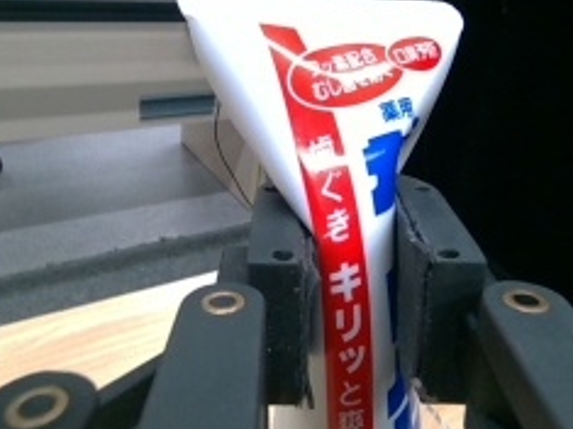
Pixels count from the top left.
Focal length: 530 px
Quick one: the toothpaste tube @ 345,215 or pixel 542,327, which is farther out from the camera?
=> The toothpaste tube @ 345,215.
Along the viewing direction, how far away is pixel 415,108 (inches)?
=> Roughly 3.7 inches.
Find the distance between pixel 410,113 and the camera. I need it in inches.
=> Roughly 3.7 inches.
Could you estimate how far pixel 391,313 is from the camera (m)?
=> Roughly 0.092 metres.
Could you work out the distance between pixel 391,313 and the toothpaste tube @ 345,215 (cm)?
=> Roughly 1.9 centimetres.
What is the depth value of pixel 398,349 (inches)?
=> Roughly 3.7 inches.
